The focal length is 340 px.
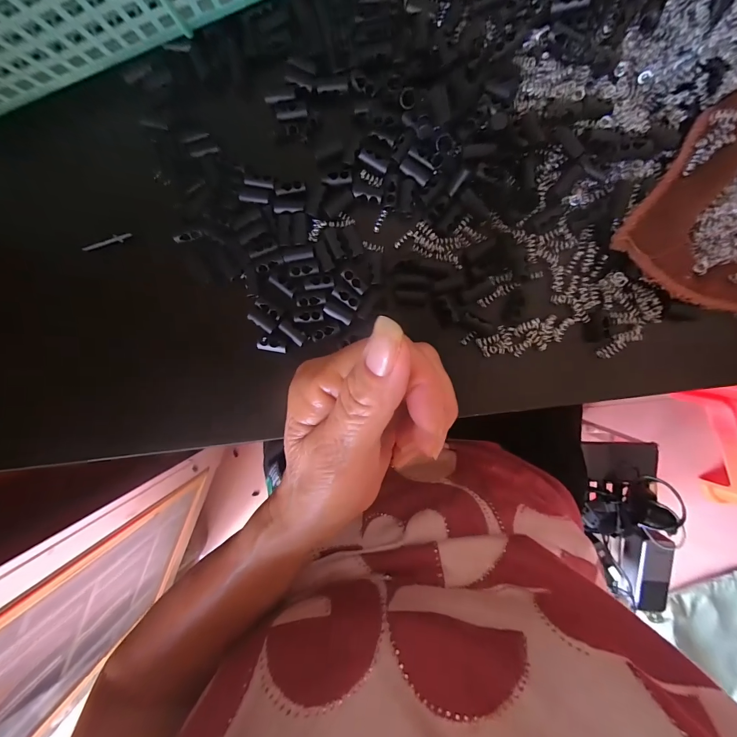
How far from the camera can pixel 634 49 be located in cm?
18.1

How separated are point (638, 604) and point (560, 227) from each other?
2.362ft

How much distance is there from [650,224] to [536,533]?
0.24m

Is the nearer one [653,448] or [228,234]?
[228,234]

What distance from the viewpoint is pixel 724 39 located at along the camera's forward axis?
172mm

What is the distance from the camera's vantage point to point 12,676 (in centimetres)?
49.0

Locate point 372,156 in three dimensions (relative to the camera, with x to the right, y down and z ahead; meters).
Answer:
(0.002, -0.122, 0.196)

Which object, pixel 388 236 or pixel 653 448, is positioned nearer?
pixel 388 236

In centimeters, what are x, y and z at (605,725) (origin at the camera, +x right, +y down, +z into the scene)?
(10.7, 16.2, 15.5)

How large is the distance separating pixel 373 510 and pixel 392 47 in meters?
0.31

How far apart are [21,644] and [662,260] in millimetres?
823

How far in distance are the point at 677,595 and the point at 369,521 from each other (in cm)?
115.0

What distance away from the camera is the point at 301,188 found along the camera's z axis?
0.652ft

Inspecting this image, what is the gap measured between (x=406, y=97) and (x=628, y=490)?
0.72 meters

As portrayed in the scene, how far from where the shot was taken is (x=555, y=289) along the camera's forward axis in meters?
0.20

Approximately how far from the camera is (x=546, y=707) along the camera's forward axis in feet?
0.53

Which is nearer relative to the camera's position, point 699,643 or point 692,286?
point 692,286

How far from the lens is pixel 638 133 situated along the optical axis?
7.08 inches

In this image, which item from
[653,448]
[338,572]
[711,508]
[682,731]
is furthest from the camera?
[711,508]

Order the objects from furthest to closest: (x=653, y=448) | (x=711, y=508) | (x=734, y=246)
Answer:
1. (x=711, y=508)
2. (x=653, y=448)
3. (x=734, y=246)

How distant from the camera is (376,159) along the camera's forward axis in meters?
0.20

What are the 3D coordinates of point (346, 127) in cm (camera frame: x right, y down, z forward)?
(-1.3, -13.8, 19.7)

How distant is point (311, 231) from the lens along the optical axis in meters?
0.20
